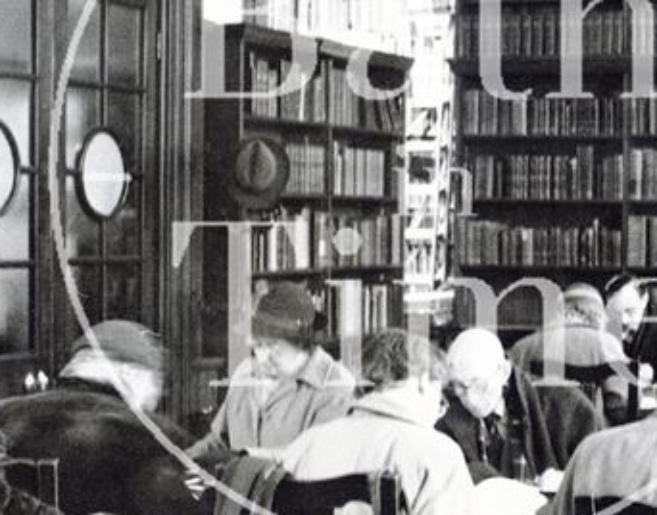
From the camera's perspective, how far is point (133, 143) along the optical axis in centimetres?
706

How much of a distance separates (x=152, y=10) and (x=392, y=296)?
2746 mm

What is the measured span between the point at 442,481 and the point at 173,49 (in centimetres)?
393

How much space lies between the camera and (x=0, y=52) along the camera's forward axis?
624 cm

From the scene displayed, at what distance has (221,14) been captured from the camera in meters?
9.57

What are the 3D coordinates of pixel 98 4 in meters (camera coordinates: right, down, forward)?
(-0.94, -1.04, 6.81)

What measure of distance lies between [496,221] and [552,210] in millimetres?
317

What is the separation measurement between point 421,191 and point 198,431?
2884 millimetres

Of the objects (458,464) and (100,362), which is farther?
(100,362)

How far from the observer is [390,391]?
3987mm

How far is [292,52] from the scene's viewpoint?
27.6 feet

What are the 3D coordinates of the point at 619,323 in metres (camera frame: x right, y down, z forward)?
(1.38, 0.32, 7.77)

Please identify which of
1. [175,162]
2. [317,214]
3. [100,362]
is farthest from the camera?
[317,214]

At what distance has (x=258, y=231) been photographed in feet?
26.1

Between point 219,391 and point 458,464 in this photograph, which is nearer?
point 458,464

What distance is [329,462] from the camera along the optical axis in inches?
150

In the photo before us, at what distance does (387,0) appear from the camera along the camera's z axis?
31.6 feet

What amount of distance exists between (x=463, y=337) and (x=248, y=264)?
278 cm

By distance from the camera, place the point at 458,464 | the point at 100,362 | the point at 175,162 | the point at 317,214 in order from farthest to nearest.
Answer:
1. the point at 317,214
2. the point at 175,162
3. the point at 100,362
4. the point at 458,464

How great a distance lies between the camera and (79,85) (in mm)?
6657

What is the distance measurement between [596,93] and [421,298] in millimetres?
1609

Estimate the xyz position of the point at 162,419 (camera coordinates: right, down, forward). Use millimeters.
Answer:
(-421, 412, 4230)
